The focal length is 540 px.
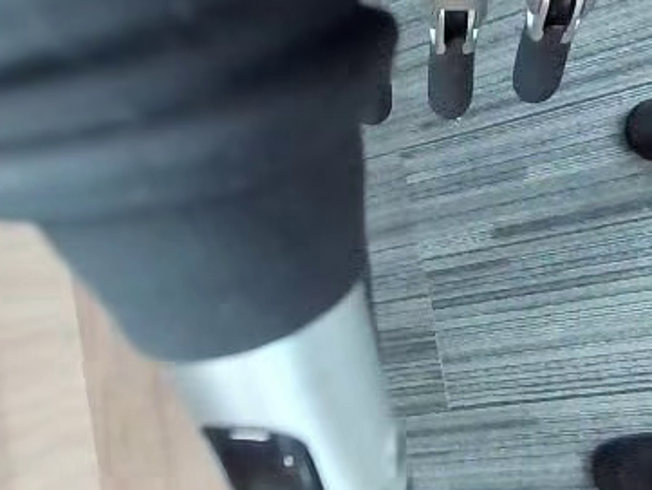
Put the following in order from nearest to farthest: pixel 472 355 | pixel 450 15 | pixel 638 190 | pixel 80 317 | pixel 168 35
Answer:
1. pixel 168 35
2. pixel 450 15
3. pixel 638 190
4. pixel 472 355
5. pixel 80 317

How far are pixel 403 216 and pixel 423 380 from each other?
0.20 m

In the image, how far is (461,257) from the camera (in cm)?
61.7

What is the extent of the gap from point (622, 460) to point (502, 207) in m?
0.29

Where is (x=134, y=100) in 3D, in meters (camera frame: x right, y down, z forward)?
(-0.013, -0.010, 0.040)

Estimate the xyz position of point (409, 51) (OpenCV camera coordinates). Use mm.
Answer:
(99, -229, 640)

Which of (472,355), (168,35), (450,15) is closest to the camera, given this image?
(168,35)

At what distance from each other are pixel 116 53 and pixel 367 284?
32mm

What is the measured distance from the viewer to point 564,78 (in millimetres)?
561

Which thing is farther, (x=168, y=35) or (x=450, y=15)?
(x=450, y=15)

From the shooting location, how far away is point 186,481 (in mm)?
704

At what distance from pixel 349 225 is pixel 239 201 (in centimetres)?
1.3

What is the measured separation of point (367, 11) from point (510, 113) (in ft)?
1.93

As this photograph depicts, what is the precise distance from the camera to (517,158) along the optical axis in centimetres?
58.6

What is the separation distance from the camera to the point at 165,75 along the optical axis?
0.04 metres

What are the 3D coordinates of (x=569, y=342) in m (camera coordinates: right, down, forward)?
(0.263, 0.106, 0.565)

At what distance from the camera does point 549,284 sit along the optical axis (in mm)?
573

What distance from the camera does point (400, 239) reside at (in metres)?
0.65

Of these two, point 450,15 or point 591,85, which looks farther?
point 591,85

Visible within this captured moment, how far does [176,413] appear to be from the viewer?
0.71 m

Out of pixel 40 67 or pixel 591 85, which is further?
pixel 591 85

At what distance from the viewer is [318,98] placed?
45 millimetres
